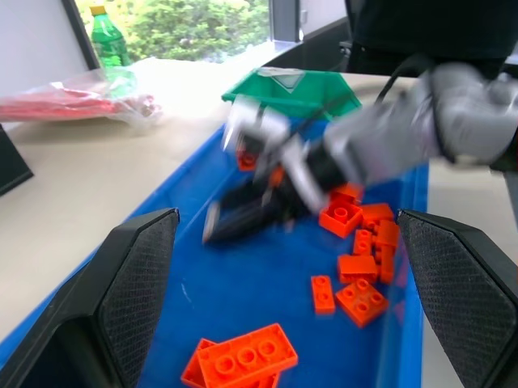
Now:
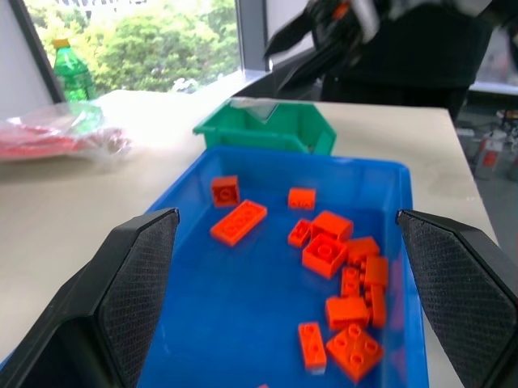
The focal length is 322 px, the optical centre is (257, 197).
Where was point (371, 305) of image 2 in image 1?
[380, 263]
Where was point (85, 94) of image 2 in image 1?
[120, 61]
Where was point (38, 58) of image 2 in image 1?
[75, 25]
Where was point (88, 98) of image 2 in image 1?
[123, 64]
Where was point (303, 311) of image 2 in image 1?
[317, 265]
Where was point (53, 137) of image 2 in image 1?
[92, 99]
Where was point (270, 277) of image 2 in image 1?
[288, 235]
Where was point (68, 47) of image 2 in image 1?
[104, 14]
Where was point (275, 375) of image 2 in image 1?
[288, 316]
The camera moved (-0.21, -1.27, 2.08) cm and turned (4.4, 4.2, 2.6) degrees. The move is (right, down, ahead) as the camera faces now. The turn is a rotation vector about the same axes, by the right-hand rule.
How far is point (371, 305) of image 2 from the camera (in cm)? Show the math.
In image 1: (380, 263)
Lens distortion: small
Without the rotation = (380, 263) rotated by (-4.4, -4.2, -2.6) degrees = (359, 282)
Shift in y = 282 - 305 = -23 px
Pixels from centre = 282 - 197 = 85 px
Depth = (focal length * move down - pixels from centre * move ahead) / shift = (322 * (-1.27) - 85 * 2.08) / (-23) = (-408.94 - 176.8) / (-23) = -585.74 / (-23) = 25.5 cm
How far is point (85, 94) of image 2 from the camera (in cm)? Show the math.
In image 1: (120, 61)
Lens distortion: small
Without the rotation = (120, 61) rotated by (-4.4, -4.2, -2.6) degrees = (90, 92)
Shift in x = 90 - 85 = 5 px, too small to triangulate
Estimated depth ~ 59.9 cm
